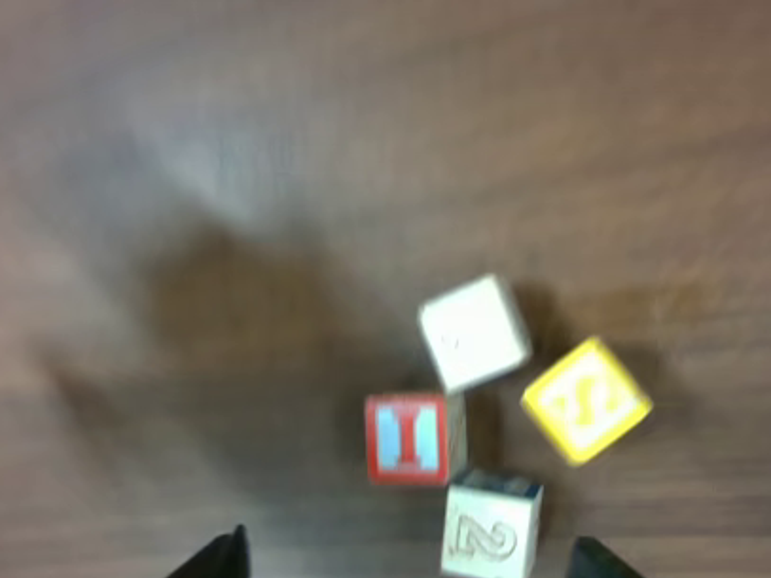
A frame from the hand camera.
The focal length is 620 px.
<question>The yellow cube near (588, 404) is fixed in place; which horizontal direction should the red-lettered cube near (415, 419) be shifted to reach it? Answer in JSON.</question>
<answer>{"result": "right"}</answer>
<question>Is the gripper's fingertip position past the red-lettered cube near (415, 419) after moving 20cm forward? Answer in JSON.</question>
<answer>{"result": true}</answer>
